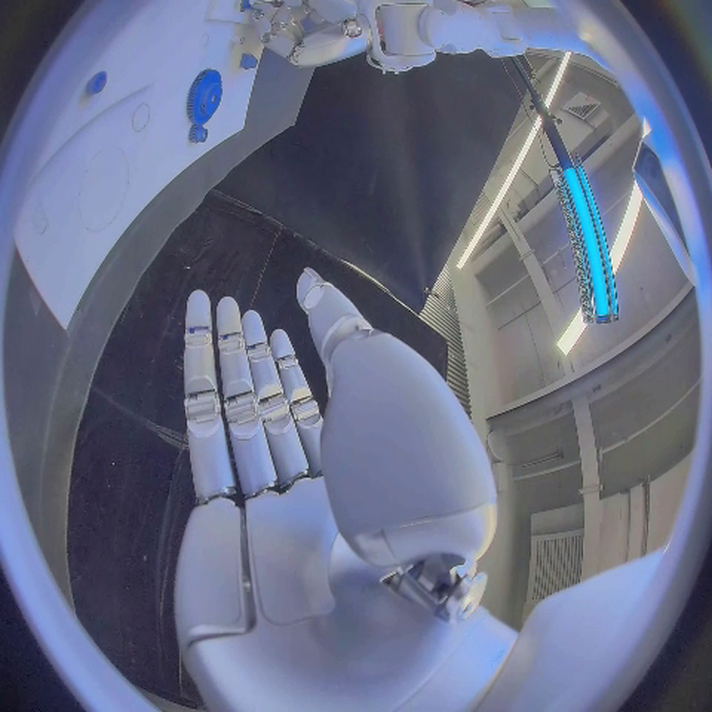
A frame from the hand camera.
Point (333,211) or point (470,377), farther from camera?
point (470,377)
Find the difference in distance from the camera, point (398,244) versus point (264,178).
0.32 m
Camera-to-point (525,278) range?
1.94 m
Along the viewing direction, how far away is point (512,209)?
2.19 m
Find the depth of point (508,295).
2.23 m
